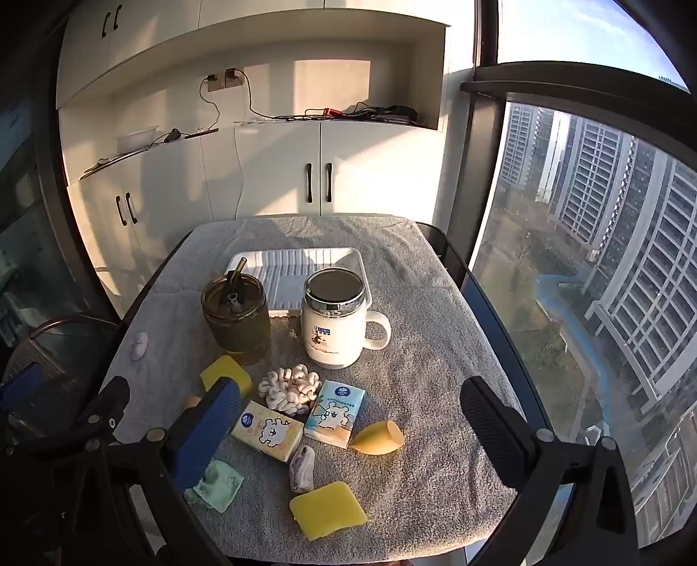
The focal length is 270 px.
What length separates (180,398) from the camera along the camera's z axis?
12.23 inches

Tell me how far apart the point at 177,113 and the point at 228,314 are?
121.2cm

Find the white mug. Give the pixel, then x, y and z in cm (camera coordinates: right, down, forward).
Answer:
(332, 321), at (-2.0, 2.3, 31.4)

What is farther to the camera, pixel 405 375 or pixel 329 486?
pixel 405 375

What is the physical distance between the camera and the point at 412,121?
2.563 feet

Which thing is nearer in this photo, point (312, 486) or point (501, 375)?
point (312, 486)

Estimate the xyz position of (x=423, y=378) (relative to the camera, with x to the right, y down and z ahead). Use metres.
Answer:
(0.106, 0.109, 0.364)

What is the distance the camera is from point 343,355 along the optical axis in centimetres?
35.2

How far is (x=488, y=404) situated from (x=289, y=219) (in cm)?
76.3

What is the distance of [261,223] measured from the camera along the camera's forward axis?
736 millimetres

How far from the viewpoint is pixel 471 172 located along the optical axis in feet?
2.312

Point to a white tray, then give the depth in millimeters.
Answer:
(300, 260), 565 millimeters

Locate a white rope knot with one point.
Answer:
(289, 387)

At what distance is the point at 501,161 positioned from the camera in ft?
2.174

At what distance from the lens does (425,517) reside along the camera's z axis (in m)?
0.215

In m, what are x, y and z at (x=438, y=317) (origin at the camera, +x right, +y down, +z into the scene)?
(0.160, 0.027, 0.462)

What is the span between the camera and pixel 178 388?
323 mm

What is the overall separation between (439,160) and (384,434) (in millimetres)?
820

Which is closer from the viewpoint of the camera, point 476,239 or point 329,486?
point 329,486

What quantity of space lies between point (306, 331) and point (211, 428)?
26.2 centimetres
